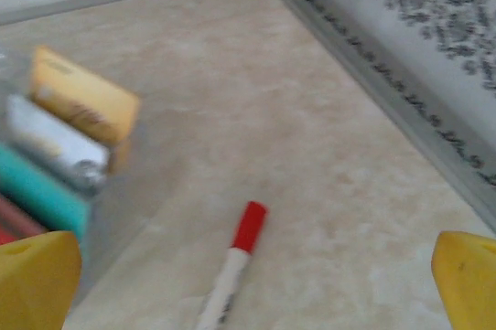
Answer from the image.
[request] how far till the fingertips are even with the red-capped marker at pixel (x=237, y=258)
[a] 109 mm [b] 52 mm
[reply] a
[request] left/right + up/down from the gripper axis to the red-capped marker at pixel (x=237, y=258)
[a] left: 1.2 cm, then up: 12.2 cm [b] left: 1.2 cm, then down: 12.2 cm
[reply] b
